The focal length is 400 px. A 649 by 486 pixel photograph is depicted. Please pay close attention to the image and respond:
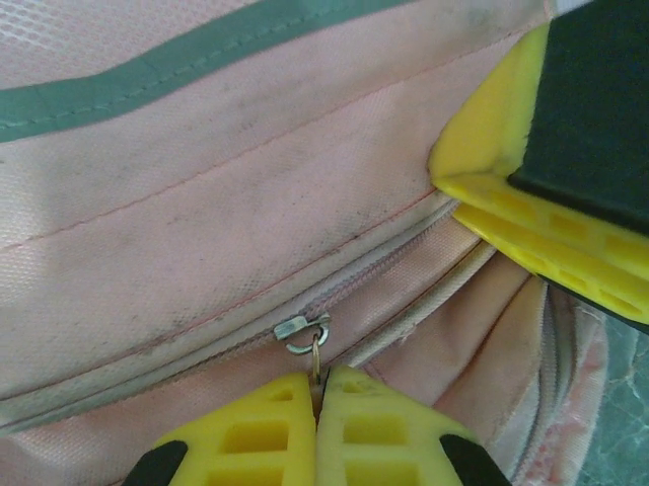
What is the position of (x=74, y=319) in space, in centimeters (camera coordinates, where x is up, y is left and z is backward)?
(-1.5, 5.0, -8.0)

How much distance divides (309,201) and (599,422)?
18.1 centimetres

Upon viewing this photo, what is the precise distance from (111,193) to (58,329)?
29 millimetres

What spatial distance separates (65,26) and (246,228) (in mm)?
55

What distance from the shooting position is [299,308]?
9.8 centimetres

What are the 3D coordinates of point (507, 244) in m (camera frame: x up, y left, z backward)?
(0.000, -0.047, -0.098)

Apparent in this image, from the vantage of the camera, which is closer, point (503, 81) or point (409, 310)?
point (503, 81)

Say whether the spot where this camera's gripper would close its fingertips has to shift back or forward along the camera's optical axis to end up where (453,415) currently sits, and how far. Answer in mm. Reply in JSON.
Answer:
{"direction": "forward", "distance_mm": 23}

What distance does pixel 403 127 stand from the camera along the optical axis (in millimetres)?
109

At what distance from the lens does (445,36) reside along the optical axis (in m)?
0.115

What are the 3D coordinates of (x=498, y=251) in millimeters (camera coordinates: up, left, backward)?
(-2, -56, -125)

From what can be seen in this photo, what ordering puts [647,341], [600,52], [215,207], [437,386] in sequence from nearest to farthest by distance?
[600,52] < [215,207] < [437,386] < [647,341]

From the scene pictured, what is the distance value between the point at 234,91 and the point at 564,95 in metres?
0.068

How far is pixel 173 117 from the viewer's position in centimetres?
8.8

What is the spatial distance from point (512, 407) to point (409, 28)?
0.371 feet

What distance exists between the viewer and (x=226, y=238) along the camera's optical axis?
0.091 metres

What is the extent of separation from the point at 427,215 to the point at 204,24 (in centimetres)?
7.2

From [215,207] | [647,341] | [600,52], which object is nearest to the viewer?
[600,52]

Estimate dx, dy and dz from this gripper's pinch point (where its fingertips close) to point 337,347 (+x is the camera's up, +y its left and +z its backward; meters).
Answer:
(0.008, -0.003, -0.009)

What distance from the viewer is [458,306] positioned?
12.2cm

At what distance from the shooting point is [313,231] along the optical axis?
0.097 metres

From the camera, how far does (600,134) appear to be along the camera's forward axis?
6.5cm

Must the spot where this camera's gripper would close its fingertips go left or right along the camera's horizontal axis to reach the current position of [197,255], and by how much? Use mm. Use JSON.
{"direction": "left", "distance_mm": 29}

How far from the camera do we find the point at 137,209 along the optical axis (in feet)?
0.284

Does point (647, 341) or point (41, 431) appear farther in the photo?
point (647, 341)

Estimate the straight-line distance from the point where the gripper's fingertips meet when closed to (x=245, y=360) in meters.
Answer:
0.020

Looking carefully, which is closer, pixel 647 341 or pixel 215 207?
pixel 215 207
